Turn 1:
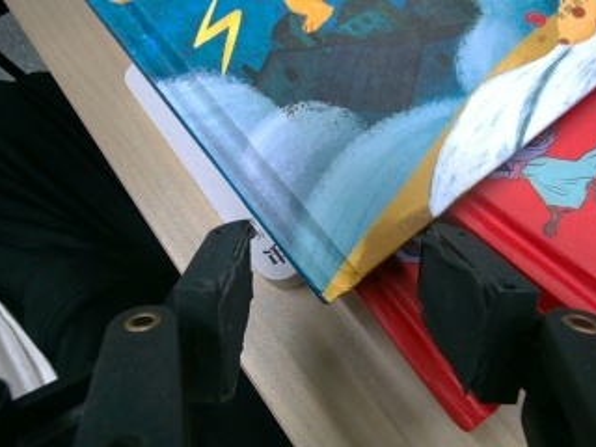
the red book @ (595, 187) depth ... 10.2 cm
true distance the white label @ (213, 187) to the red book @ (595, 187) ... 11.8 cm
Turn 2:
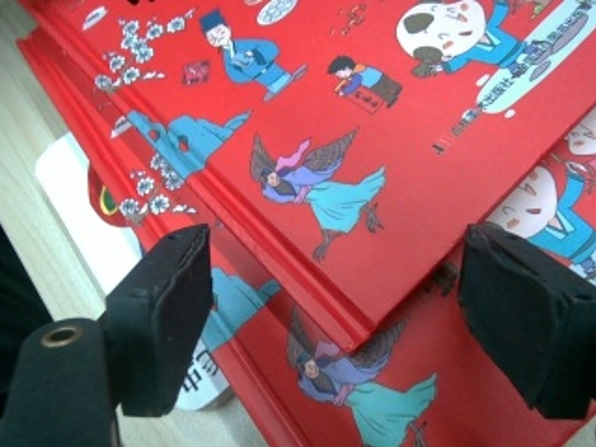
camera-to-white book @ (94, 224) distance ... 15.2 cm
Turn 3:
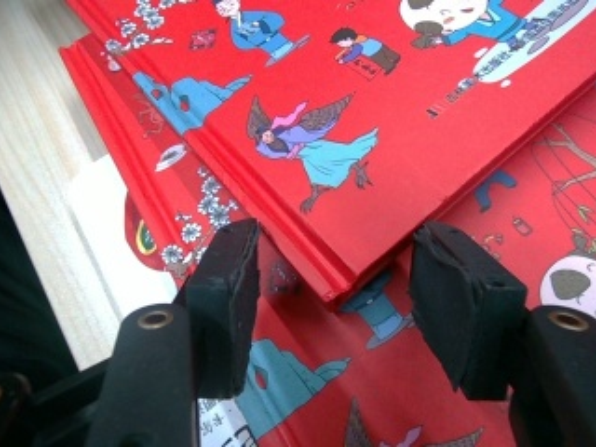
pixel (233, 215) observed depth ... 12.6 cm
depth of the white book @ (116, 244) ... 14.3 cm
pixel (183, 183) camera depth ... 13.5 cm
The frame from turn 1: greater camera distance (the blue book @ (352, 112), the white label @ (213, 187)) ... The white label
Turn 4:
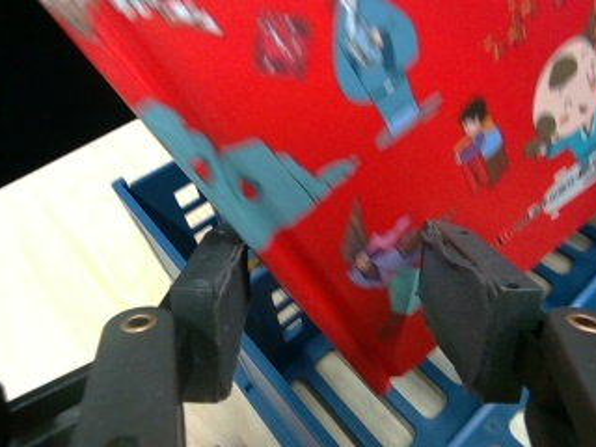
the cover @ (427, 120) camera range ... 10.4 cm
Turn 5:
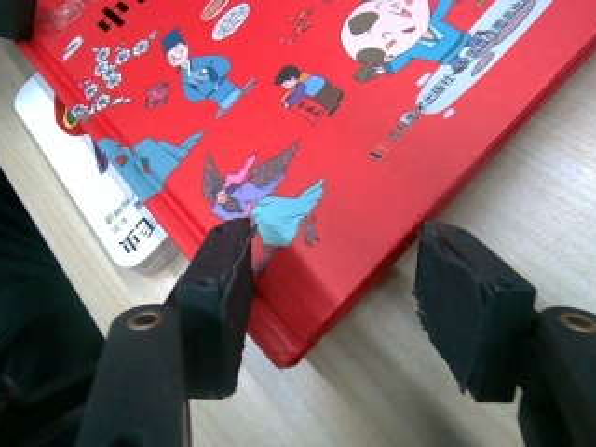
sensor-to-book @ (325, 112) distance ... 10.3 cm
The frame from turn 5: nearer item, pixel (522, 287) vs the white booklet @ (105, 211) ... Pixel (522, 287)
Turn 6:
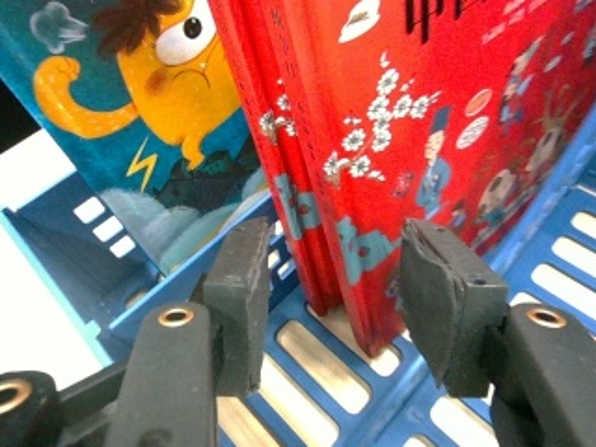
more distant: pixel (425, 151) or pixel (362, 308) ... Pixel (362, 308)
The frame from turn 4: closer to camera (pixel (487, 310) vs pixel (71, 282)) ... Pixel (487, 310)
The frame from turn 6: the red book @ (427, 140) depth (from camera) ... 13.5 cm
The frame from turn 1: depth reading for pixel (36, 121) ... 26.1 cm
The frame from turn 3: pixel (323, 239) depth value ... 9.2 cm
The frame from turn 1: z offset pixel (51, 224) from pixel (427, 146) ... 13.5 cm
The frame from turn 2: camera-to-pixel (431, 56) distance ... 11.3 cm
